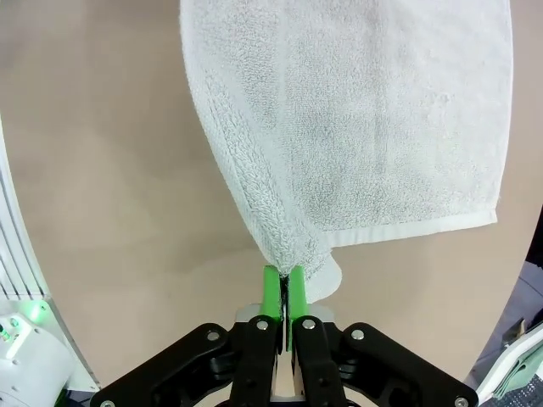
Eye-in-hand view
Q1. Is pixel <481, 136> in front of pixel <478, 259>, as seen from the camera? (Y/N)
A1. Y

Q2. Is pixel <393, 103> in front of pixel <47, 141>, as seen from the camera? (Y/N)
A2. N

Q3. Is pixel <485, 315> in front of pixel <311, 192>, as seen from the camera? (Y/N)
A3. N

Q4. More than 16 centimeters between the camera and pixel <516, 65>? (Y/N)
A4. Y

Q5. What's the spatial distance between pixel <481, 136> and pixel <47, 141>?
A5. about 37.6 centimeters

